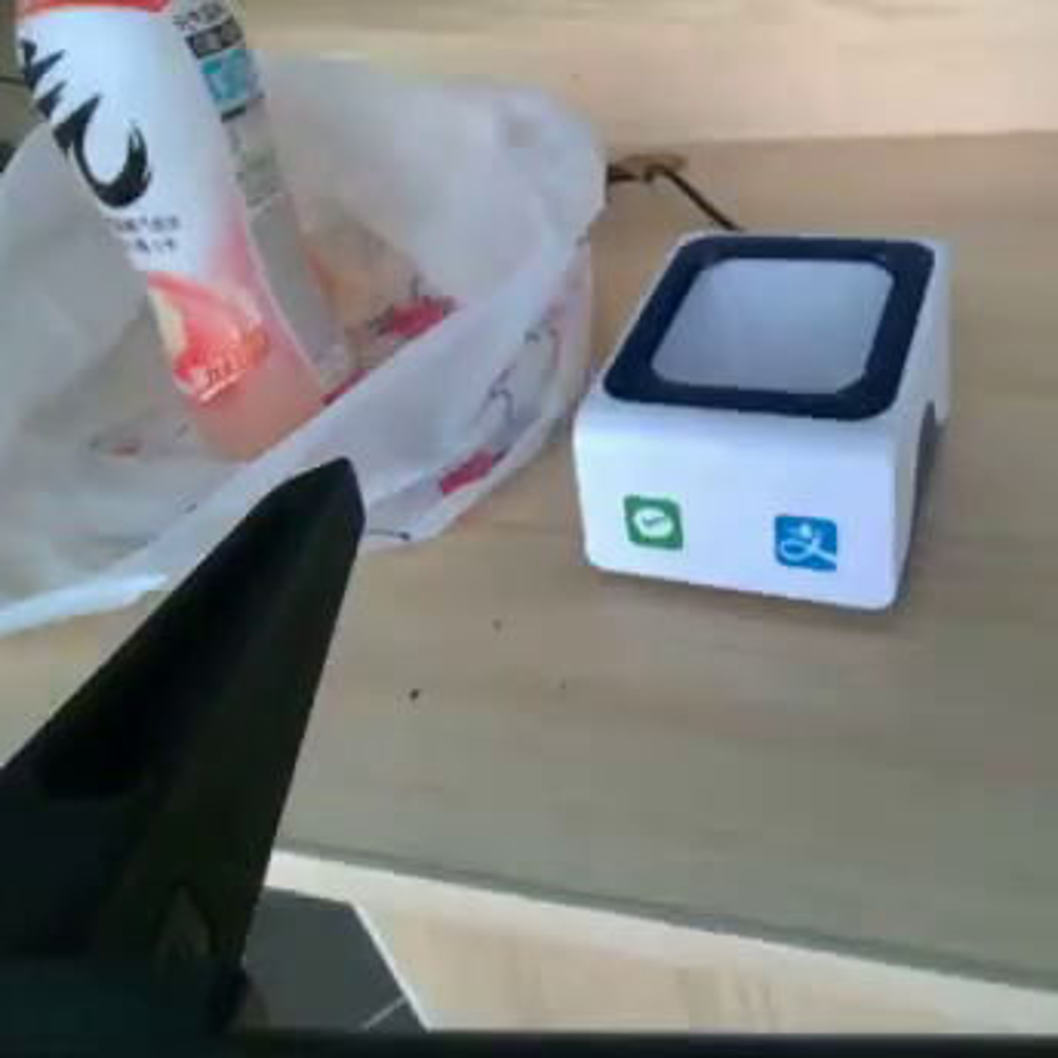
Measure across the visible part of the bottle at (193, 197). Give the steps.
Real size ≈ 5.6 cm
Endpoints: (114, 227), (278, 166)
Size in the image = √((278 - 114)² + (227 - 166)²) = 175 px
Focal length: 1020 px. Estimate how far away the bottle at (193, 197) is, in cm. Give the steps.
Distance = focal length × real size / size in the image = 1020 × 5.6 / 175 = 32.6 cm
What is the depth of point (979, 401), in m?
0.377
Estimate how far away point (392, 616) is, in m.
0.322
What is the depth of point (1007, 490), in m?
0.336
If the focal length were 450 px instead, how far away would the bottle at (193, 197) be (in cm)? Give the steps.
Distance = focal length × real size / size in the image = 450 × 5.6 / 175 = 14.4 cm
